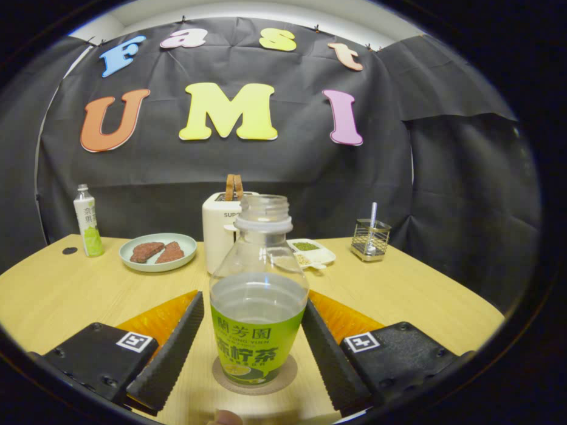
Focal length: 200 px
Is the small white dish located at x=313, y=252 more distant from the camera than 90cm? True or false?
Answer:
false
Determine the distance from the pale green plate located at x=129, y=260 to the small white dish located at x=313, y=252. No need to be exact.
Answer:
about 45cm
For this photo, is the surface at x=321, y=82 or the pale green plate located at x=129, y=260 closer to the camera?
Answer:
the pale green plate located at x=129, y=260
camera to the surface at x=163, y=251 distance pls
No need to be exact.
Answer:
about 40cm
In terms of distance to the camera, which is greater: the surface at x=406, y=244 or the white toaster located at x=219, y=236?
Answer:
the surface at x=406, y=244
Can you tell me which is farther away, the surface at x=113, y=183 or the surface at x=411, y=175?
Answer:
the surface at x=411, y=175
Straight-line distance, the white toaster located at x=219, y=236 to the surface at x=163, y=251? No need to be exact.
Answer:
about 20cm
